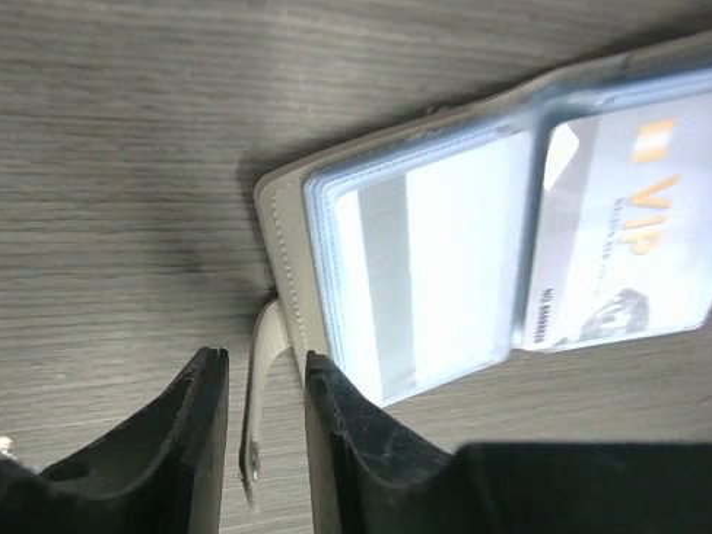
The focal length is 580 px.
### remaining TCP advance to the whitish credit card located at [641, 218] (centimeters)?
around 3.7 cm

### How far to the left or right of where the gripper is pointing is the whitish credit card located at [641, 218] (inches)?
4.2 in to the right

